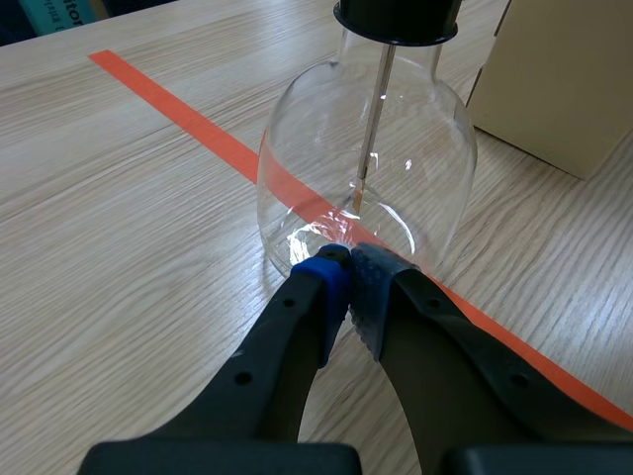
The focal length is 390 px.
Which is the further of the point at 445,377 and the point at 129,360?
the point at 129,360

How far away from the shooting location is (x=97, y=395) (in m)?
0.156

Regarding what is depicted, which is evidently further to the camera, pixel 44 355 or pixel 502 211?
pixel 502 211

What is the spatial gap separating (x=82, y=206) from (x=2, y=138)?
3.79 inches

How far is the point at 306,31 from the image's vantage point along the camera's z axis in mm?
382

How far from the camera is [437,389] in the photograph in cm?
8.4

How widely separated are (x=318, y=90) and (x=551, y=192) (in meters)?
0.190

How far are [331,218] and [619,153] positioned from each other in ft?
0.857

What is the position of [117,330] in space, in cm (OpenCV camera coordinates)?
(-9.1, 3.8, 17.4)

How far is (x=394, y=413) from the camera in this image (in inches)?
6.25

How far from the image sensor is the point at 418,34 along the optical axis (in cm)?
11.3

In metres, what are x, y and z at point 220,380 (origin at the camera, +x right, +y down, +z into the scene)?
(-0.017, 0.024, 0.068)

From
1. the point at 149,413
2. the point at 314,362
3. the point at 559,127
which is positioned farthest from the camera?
the point at 559,127

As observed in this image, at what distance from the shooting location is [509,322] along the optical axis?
189mm

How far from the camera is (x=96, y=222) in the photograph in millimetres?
213

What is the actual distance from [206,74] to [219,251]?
0.621 feet

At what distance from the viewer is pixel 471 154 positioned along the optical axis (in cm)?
15.2

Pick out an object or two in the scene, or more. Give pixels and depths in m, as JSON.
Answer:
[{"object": "beige board", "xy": [565, 80], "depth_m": 0.235}, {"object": "rod", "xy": [372, 114], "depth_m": 0.127}]
